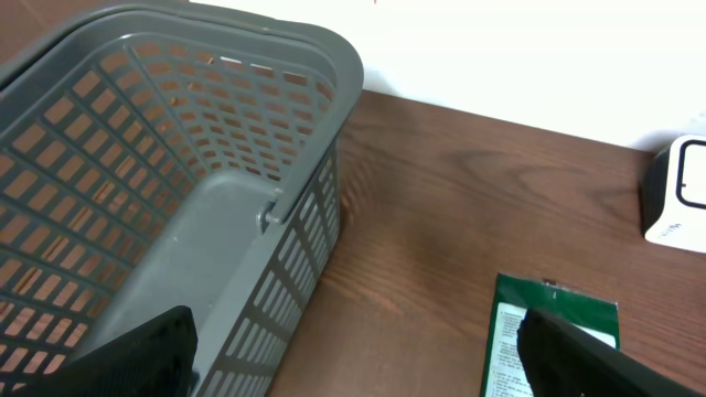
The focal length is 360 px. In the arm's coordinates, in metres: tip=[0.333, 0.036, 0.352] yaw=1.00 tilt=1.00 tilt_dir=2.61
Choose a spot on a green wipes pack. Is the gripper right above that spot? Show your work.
Green wipes pack: at (587, 312)
Spot straight below the gripper: (371, 393)
Error right in the picture: about 0.260 m
Error up in the picture: about 0.085 m
Picture right, in the arm's axes = (cos(yaw), sin(yaw)) = (cos(1.00), sin(1.00)) = (0.540, 0.841)
Picture up, in the arm's axes = (-sin(yaw), cos(yaw)) = (-0.841, 0.540)
Move = error right * picture right + error up * picture up = 0.260 * (0.540, 0.841) + 0.085 * (-0.841, 0.540) = (0.069, 0.265) m
New position = tip + move = (0.333, 0.036) + (0.069, 0.265) = (0.402, 0.301) m
Distance to move = sqrt(0.069^2 + 0.265^2) = 0.274 m
Lined up (within 0.02 m)? 0.274 >= 0.02, so no
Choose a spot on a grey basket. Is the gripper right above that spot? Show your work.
Grey basket: at (178, 103)
Spot straight below the gripper: (371, 393)
Error right in the picture: about -0.229 m
Error up in the picture: about 0.305 m
Picture right, in the arm's axes = (cos(yaw), sin(yaw)) = (cos(1.00), sin(1.00)) = (0.540, 0.841)
Picture up, in the arm's axes = (-sin(yaw), cos(yaw)) = (-0.841, 0.540)
Move = error right * picture right + error up * picture up = -0.229 * (0.540, 0.841) + 0.305 * (-0.841, 0.540) = (-0.380, -0.028) m
New position = tip + move = (0.333, 0.036) + (-0.380, -0.028) = (-0.047, 0.008) m
Distance to move = sqrt((-0.380)^2 + (-0.028)^2) = 0.381 m
Lined up (within 0.02 m)? 0.381 >= 0.02, so no
